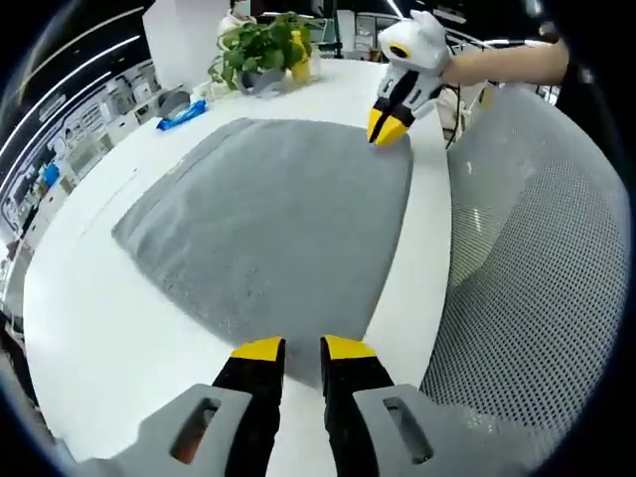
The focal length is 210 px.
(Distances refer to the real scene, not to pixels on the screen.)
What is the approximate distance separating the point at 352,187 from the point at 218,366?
0.724ft

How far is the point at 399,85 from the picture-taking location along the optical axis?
0.21 meters

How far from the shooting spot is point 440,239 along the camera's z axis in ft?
0.60

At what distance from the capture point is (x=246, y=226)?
0.676 feet

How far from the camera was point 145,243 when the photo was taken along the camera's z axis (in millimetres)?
205

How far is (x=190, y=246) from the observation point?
0.644 ft

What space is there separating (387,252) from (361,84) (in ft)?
2.15

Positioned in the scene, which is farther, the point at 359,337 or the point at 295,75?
the point at 295,75

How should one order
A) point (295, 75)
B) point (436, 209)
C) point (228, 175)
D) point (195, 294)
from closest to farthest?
point (195, 294) < point (436, 209) < point (228, 175) < point (295, 75)

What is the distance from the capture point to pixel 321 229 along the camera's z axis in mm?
198

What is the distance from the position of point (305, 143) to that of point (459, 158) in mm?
244

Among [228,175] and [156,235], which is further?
[228,175]

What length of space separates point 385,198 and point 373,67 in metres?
1.19

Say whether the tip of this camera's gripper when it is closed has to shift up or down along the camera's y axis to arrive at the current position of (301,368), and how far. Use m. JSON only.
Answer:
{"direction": "down", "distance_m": 0.039}

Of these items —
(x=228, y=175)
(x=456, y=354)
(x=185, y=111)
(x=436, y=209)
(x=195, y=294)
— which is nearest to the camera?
(x=456, y=354)

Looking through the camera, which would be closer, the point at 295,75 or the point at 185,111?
the point at 185,111

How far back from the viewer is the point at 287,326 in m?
0.15

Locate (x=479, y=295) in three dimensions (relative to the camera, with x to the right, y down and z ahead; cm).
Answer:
(13.4, 4.2, 12.1)

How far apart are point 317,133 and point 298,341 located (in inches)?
11.98

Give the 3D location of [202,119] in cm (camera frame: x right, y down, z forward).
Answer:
(-29.7, -33.7, 45.4)

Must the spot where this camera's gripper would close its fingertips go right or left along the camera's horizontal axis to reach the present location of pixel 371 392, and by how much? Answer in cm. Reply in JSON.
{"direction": "right", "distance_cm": 2.4}

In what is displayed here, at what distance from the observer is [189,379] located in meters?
0.12

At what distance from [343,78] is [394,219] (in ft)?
2.42

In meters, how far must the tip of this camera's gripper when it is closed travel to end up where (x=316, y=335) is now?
0.03

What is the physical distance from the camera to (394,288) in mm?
159

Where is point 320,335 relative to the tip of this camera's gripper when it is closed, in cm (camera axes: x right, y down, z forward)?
(1.0, 1.7, 1.8)

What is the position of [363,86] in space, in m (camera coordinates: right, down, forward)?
(0.172, -0.496, 0.524)
